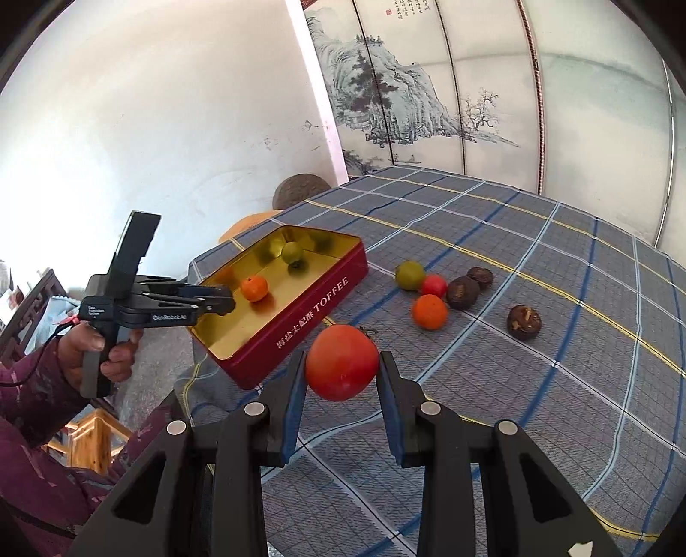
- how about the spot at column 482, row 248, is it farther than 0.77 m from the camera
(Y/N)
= N
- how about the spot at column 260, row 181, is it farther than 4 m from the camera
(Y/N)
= N
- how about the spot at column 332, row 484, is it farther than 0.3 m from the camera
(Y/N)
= N
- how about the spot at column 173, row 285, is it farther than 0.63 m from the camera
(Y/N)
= N
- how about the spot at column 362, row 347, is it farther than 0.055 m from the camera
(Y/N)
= Y
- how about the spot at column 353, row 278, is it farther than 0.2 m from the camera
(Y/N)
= Y
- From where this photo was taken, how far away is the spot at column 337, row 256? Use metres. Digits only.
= 0.408
